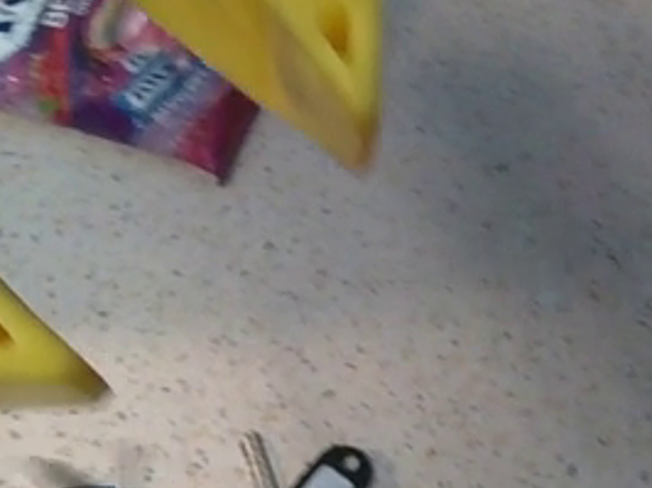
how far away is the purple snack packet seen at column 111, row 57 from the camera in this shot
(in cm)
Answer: Around 43.9 cm.
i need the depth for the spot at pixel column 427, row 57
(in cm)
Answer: Around 45.0 cm.
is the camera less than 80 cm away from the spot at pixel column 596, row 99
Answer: Yes.
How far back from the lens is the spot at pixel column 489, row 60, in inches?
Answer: Around 17.5 in.
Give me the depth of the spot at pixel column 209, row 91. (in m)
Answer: Around 0.428 m.
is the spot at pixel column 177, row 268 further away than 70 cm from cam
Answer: No.
